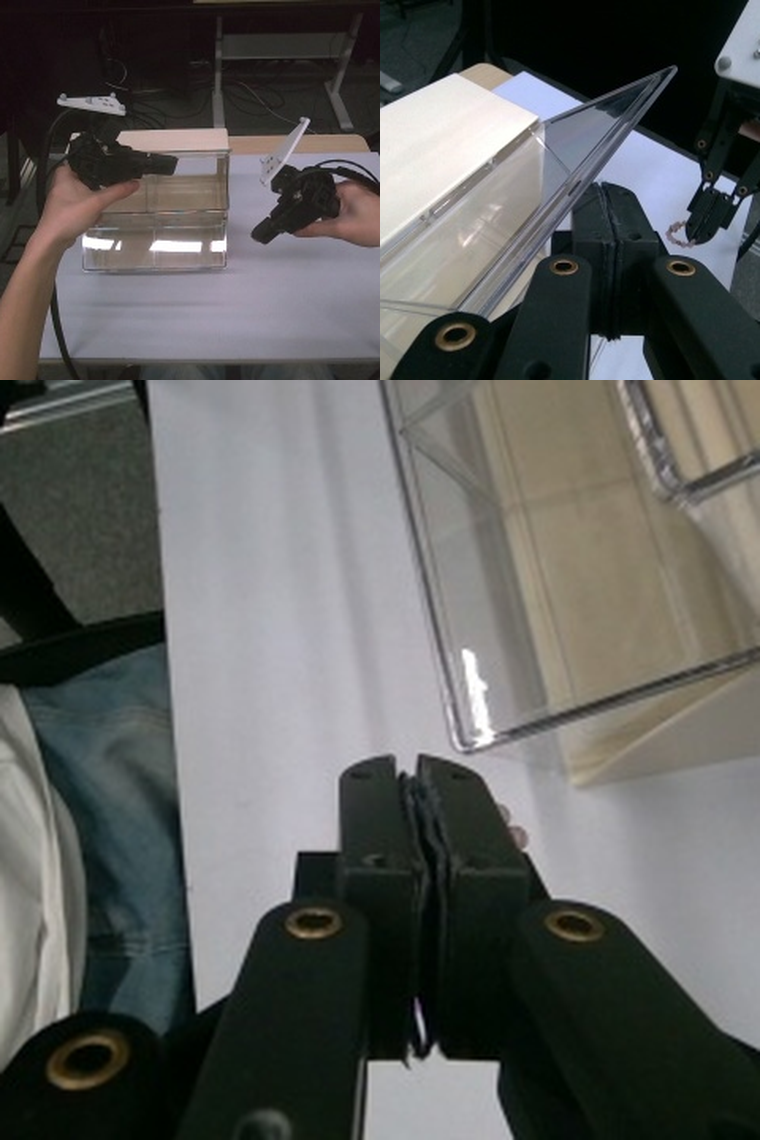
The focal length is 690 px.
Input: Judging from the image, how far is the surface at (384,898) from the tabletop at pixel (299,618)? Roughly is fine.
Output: approx 28cm
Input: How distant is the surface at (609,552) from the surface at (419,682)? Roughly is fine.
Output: About 10cm apart.
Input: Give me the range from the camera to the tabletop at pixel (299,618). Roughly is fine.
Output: That's 34cm.
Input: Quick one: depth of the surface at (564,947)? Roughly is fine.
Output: I'd estimate 7cm.
